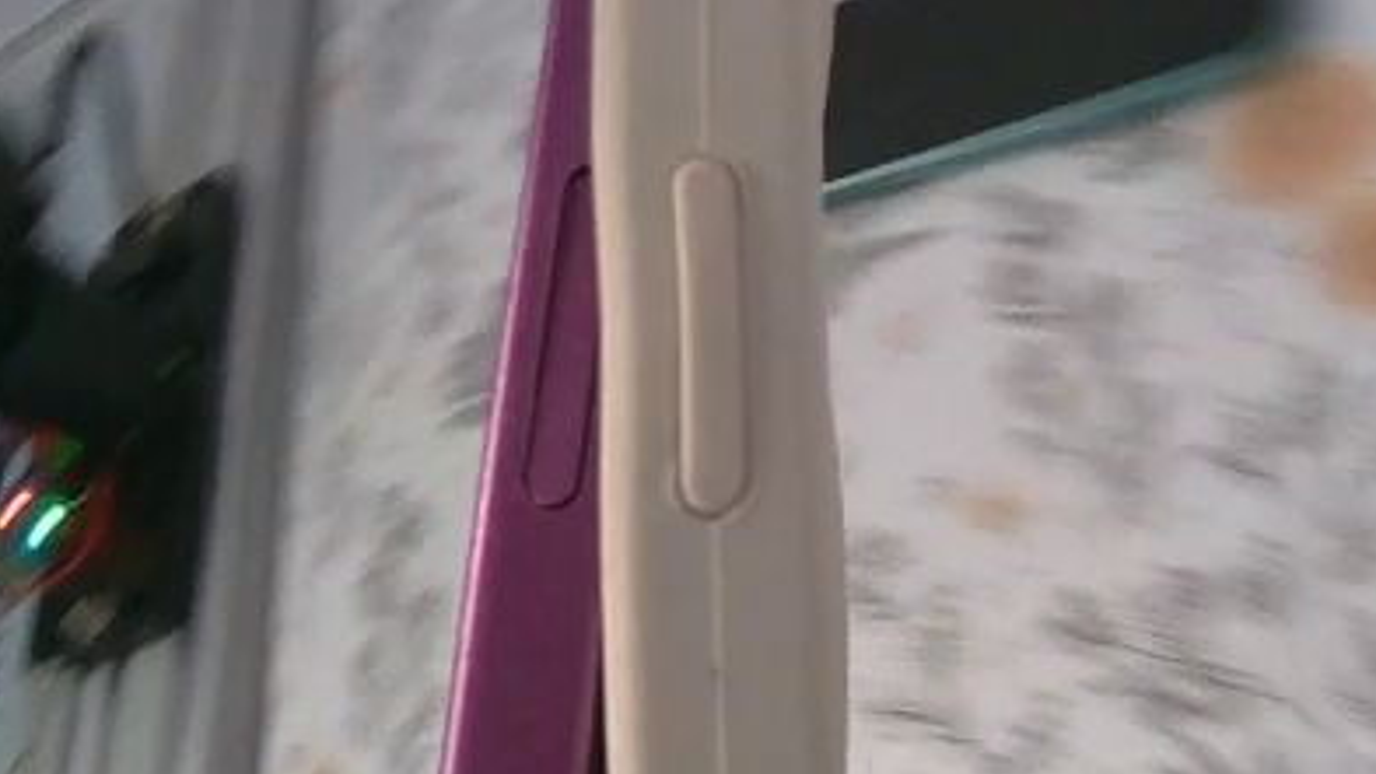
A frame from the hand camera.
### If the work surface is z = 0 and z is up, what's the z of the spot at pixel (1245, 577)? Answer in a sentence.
Its height is 0 mm.

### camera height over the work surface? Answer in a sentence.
It's 276 mm up.

